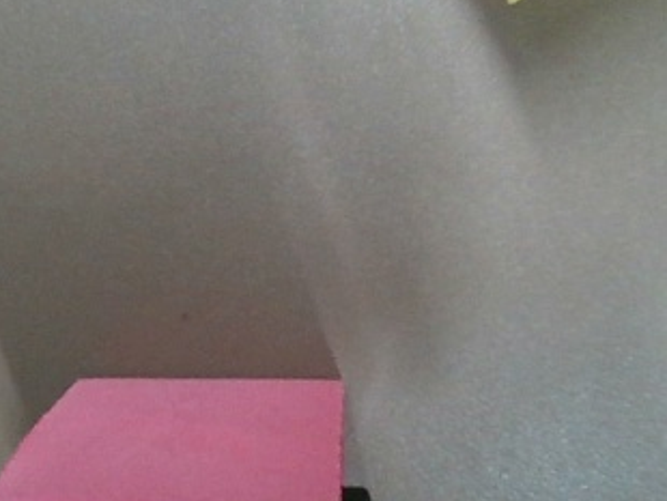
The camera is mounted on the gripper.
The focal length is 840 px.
**Question:** the depth at point (242, 306)? Report lengths in millimeters. Reply in plain English.
**Answer:** Estimated at 182 millimeters.

**Question:** At what distance from the camera does point (270, 3) appear? Report lengths in millimeters. Reply in plain English.
**Answer:** Roughly 170 millimeters from the viewpoint.

**Question:** What's the depth of point (171, 278) in this frame? Report lengths in millimeters. Reply in plain English.
**Answer:** I'd estimate 181 millimeters.

**Question:** Point (76, 259) is how far from the camera? Report lengths in millimeters. Reply in plain English.
**Answer:** Around 182 millimeters.

**Question:** Quick one: depth of point (366, 385)? Report lengths in millimeters. Reply in plain English.
**Answer:** It's about 183 millimeters away.

**Question:** Find the distance between point (618, 226) and the camera. Report lengths in millimeters. Reply in plain English.
**Answer:** That's 175 millimeters.

